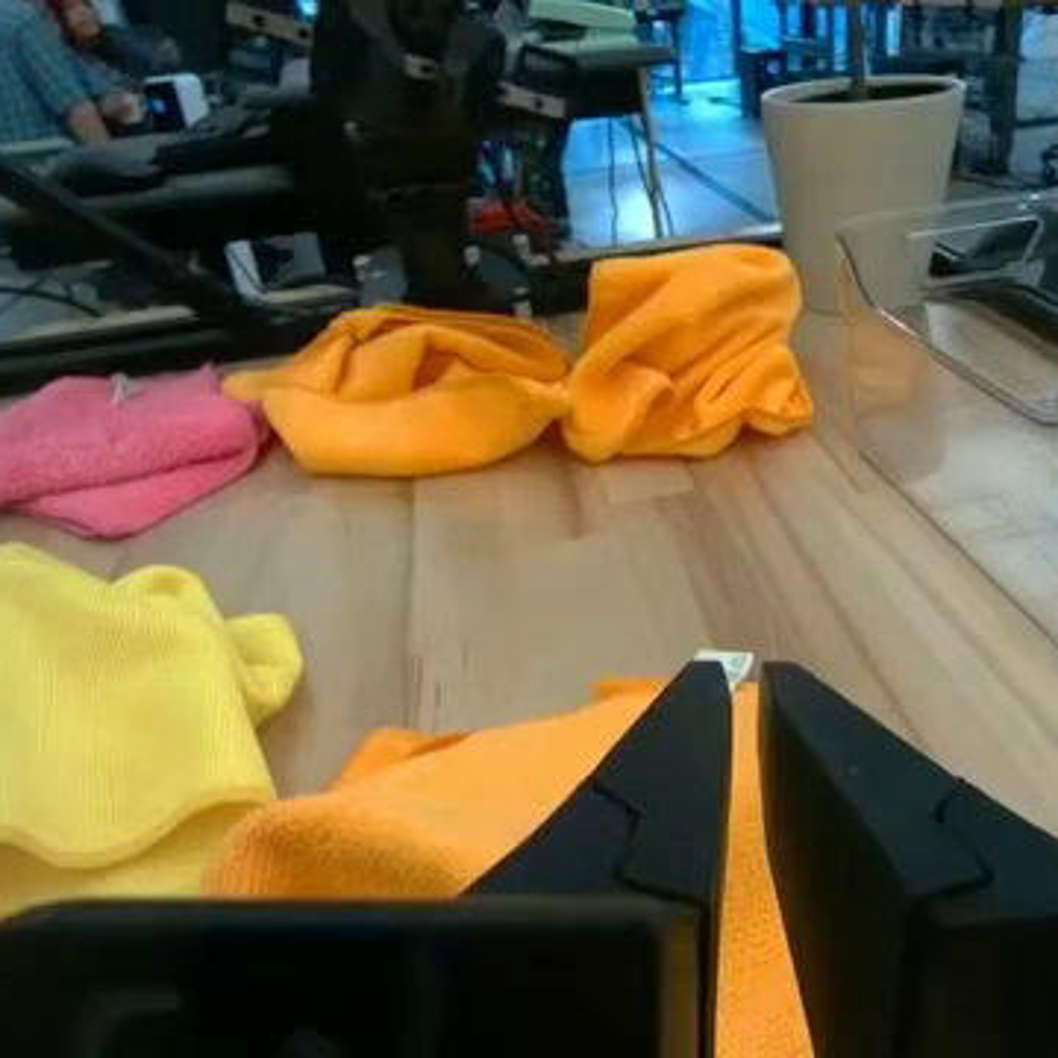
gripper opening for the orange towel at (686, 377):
11.6 cm
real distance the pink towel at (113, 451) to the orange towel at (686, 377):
30.5 cm
